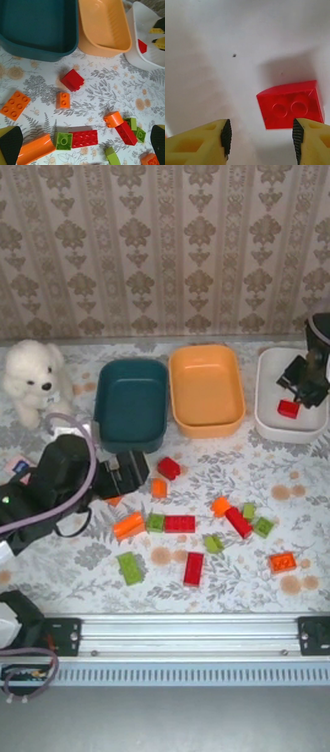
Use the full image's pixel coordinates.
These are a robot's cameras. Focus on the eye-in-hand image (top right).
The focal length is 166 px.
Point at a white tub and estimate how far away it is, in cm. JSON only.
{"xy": [271, 25], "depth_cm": 14.3}
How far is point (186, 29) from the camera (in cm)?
16.2
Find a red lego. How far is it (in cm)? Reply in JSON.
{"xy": [292, 105], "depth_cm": 12.4}
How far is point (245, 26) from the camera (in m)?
0.152
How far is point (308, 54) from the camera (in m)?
0.137
